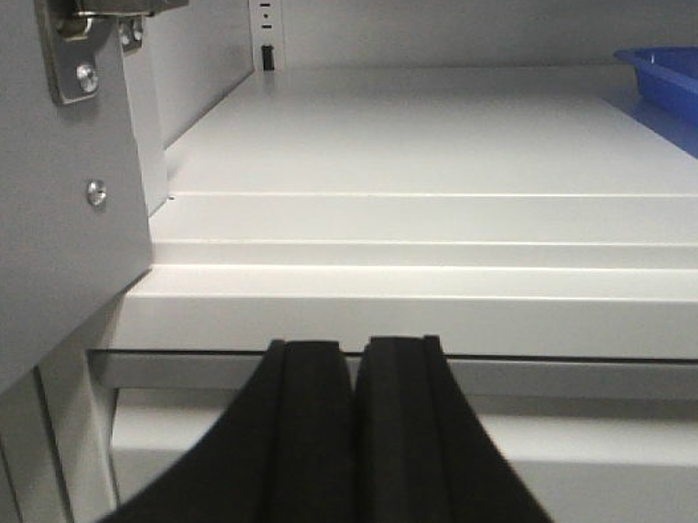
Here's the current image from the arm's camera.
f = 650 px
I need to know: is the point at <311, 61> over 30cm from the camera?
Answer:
yes
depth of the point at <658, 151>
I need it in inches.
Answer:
14.1in
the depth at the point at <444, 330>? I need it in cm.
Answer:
24.0cm
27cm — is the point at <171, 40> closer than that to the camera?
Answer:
no
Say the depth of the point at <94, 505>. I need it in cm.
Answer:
28.3cm
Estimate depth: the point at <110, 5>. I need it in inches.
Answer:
8.1in
